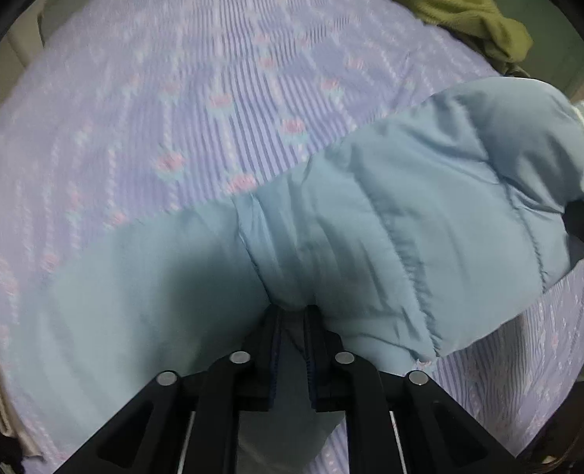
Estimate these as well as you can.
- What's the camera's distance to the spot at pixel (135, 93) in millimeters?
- It's roughly 175 millimeters from the lens.
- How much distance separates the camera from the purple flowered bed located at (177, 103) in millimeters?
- Around 172 millimeters.
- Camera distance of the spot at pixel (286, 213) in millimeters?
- It's 122 millimeters away.
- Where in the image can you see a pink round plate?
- This photo doesn't show any pink round plate.
